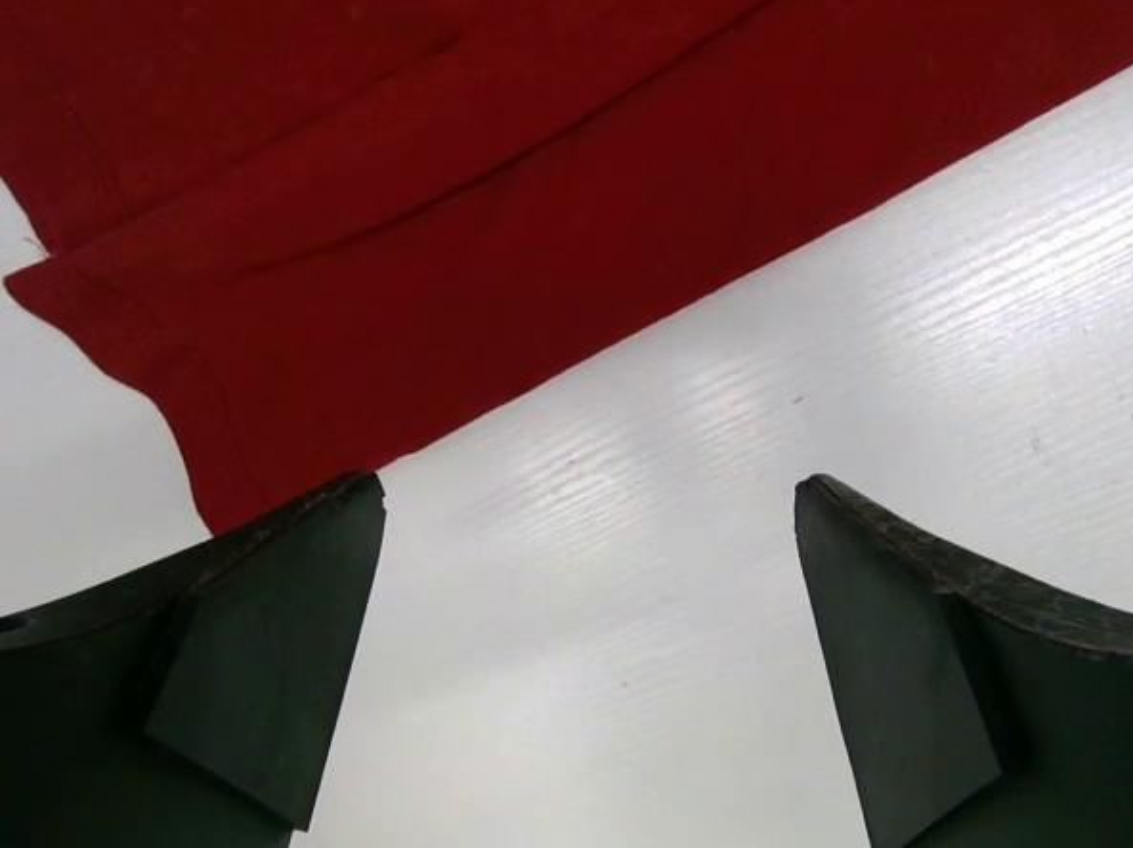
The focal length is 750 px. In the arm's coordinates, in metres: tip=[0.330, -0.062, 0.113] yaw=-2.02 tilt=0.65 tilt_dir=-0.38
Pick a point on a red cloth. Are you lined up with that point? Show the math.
Red cloth: pixel (346, 180)
Where the gripper would land if lowered vertically: (614, 376)
Gap right in the image ≈ -0.080 m
Gap up in the image ≈ 0.062 m
Image right, in the arm's axes = (cos(yaw), sin(yaw)) = (cos(-2.02), sin(-2.02)) = (-0.434, -0.901)
Image up, in the arm's axes = (-sin(yaw), cos(yaw)) = (0.901, -0.434)
Move = gap right · image right + gap up · image up = -0.080 · (-0.434, -0.901) + 0.062 · (0.901, -0.434) = (0.091, 0.045) m
Goal = tip + move = (0.330, -0.062) + (0.091, 0.045) = (0.421, -0.017) m
Length of the move = √(0.091² + 0.045²) = 0.102 m
Lined up (within 0.02 m)? 0.102 ≥ 0.02, so no
